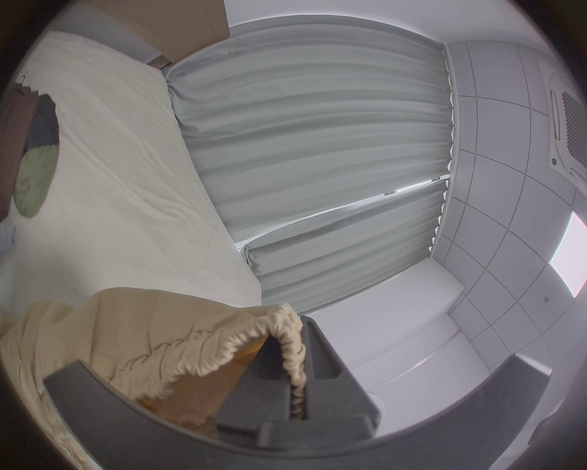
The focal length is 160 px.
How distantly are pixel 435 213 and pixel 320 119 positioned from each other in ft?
6.268

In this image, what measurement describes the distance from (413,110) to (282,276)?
203.7 cm

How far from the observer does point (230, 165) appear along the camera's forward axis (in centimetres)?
99.9

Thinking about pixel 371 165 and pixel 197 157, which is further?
pixel 371 165

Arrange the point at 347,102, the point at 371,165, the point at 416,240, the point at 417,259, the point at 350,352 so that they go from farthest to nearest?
the point at 417,259 > the point at 416,240 > the point at 350,352 > the point at 371,165 > the point at 347,102

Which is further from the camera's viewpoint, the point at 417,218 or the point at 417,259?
the point at 417,259

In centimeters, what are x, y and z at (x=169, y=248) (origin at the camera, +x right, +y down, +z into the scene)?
(-46.0, 4.7, 49.9)

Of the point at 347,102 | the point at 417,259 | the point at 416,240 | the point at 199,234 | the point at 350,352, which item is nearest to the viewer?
the point at 199,234

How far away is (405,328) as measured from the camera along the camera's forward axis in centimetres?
152.7

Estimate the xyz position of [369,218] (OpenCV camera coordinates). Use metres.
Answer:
(0.720, -0.160, 1.401)

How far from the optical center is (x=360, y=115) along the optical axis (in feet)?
3.123

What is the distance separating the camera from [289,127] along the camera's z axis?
3.085 feet

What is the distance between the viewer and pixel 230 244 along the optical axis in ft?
3.822

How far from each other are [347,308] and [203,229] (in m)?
1.943

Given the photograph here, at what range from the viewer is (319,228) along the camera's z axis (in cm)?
140.5

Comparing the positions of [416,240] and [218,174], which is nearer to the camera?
[218,174]

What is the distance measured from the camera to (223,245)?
3.392 feet

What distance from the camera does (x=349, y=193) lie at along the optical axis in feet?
4.201

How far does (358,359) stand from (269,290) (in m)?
1.320

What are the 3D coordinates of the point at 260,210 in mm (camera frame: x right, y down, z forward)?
(-249, -195, 1206)

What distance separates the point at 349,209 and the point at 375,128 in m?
0.712

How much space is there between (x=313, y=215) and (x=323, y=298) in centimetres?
114.6

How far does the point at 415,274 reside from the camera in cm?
198.4
